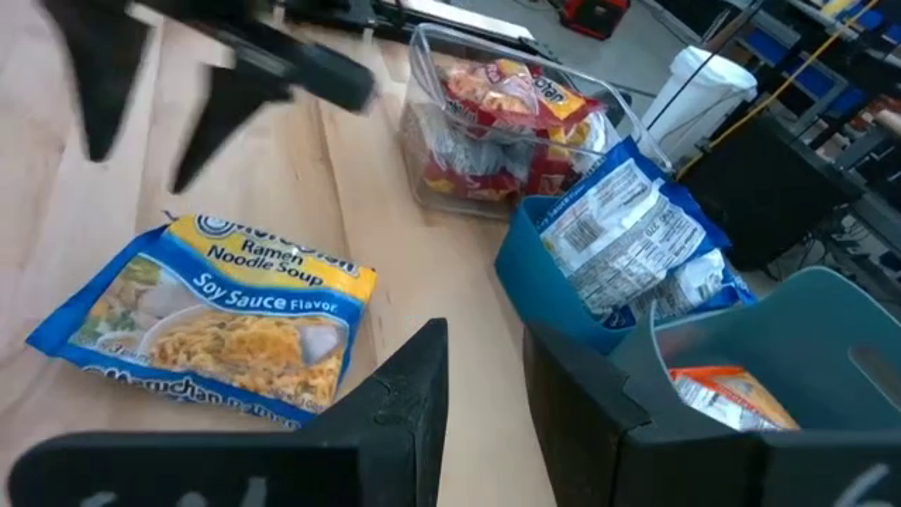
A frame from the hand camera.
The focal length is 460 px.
Measured from the fingertips in the gripper frame, the red-trimmed packet at (739, 406) lies 19cm to the right, 15cm down and 16cm forward.
